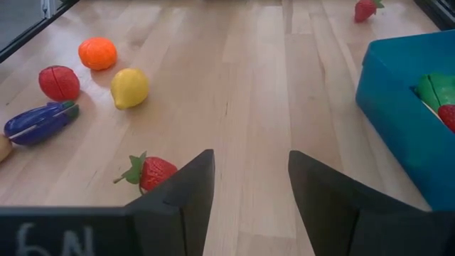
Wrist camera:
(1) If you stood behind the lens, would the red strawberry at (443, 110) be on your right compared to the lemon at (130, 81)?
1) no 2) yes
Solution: 2
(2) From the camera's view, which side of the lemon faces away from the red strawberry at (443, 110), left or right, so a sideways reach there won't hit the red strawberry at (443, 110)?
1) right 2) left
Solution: 2
